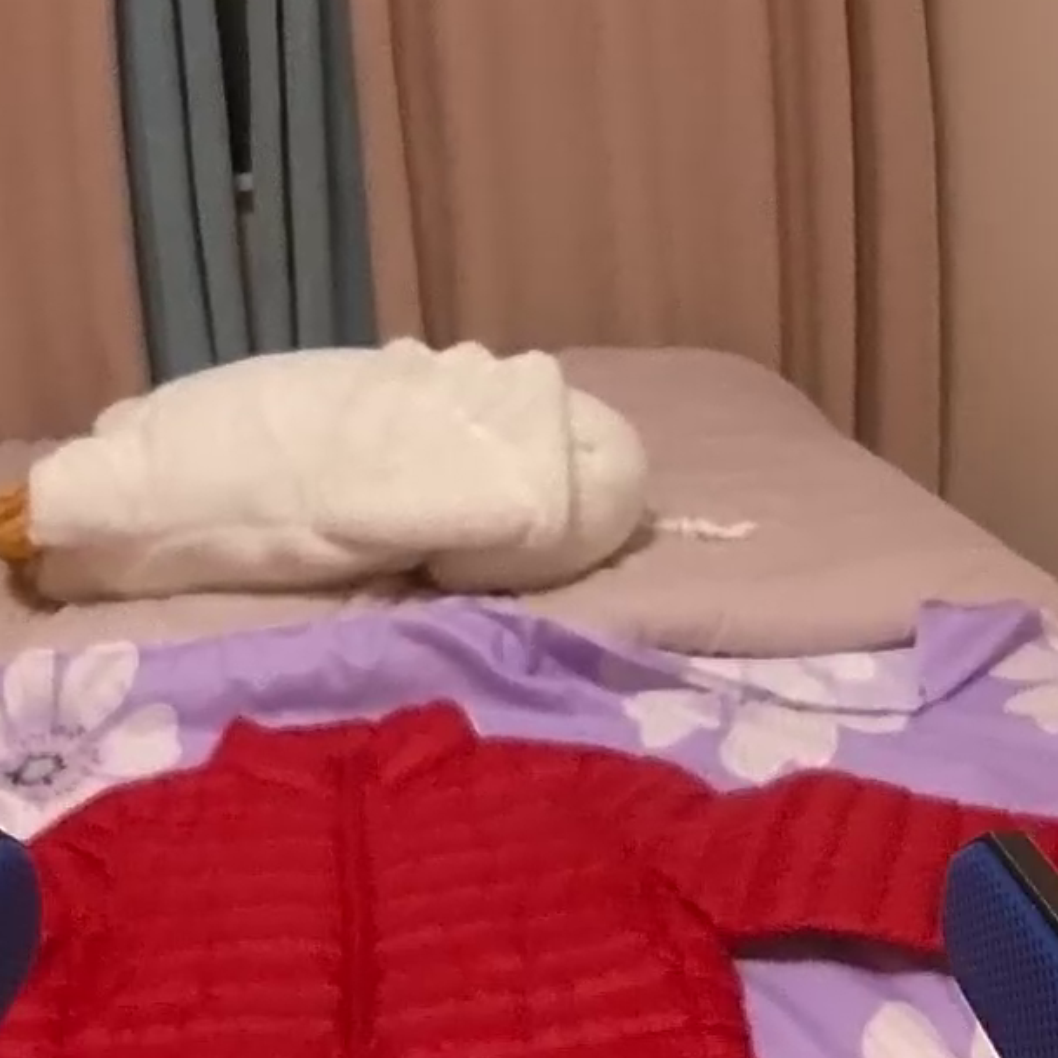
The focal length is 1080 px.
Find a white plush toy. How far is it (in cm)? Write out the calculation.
Position in the image: (331, 468)
Opposite edges: (29, 473), (645, 463)
Size in the image = √((645 - 29)² + (473 - 463)²) = 616 px
Physical size ≈ 52.6 cm
Depth = focal length · physical size / size in the image = 1080 · 52.6 / 616 = 92.2 cm
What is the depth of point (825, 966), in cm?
50.2
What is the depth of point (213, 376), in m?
0.916
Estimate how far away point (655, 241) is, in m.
1.468
